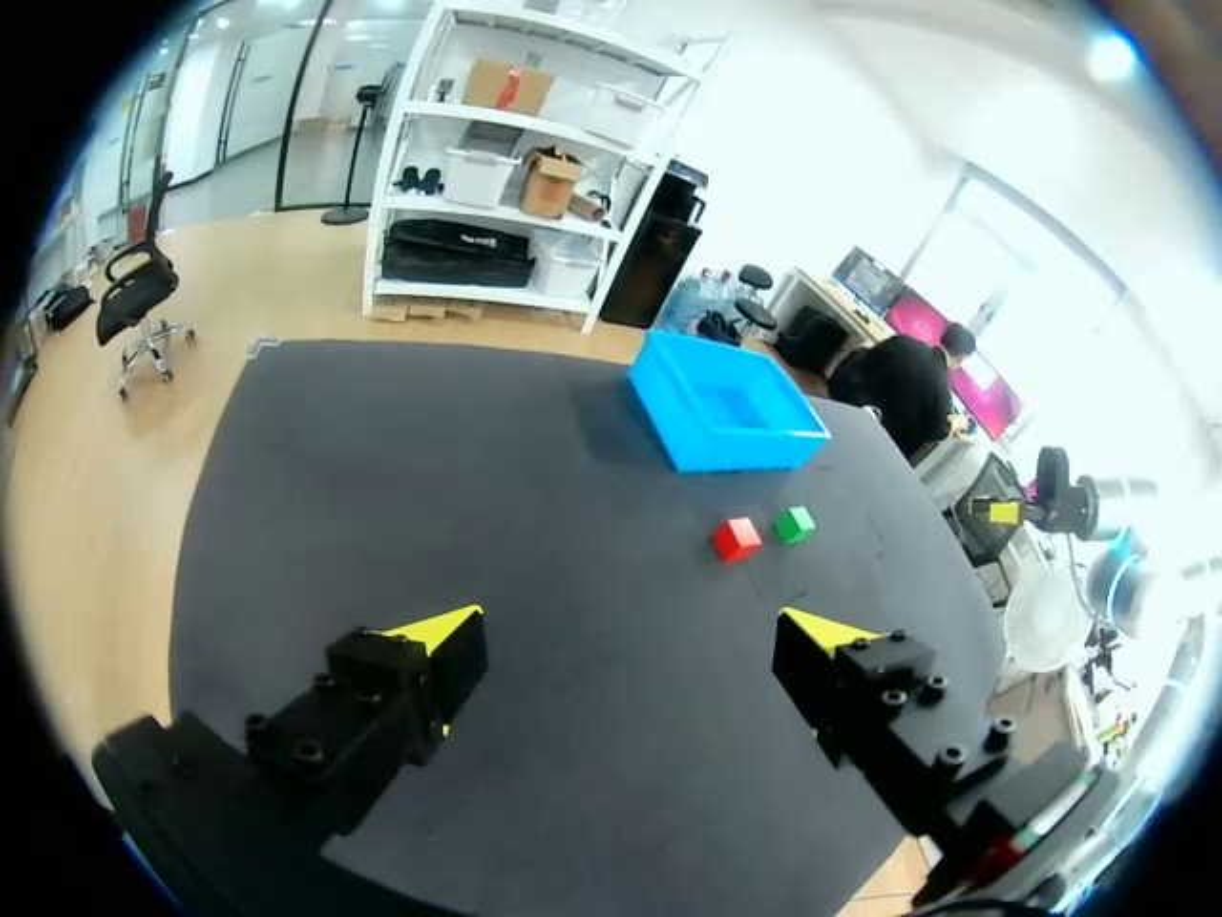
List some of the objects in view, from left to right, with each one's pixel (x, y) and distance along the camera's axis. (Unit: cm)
1. cardboard box: [382, 310]; 142.0 cm
2. white metal shelf: [396, 201]; 108.5 cm
3. black bag: [419, 251]; 137.3 cm
4. cardboard box: [430, 308]; 153.2 cm
5. white metal shelf: [527, 297]; 171.1 cm
6. cardboard box: [552, 174]; 119.6 cm
7. large water bottle: [686, 302]; 218.1 cm
8. blue plastic bin: [713, 405]; 52.7 cm
9. red cube: [736, 539]; 35.2 cm
10. green cube: [793, 526]; 40.7 cm
11. computer monitor: [867, 279]; 230.0 cm

